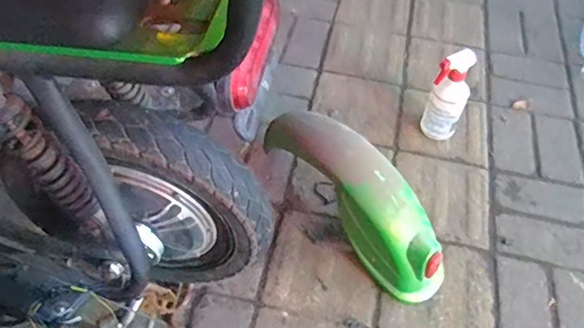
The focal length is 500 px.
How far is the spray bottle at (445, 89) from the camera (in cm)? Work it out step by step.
Edge pixels: (463, 48), (435, 140)
Real size ≈ 19.3 cm
Apparent size = √((463 - 435)² + (140 - 48)²) = 96 px
Depth = focal length · real size / apparent size = 500 · 19.3 / 96 = 100.5 cm
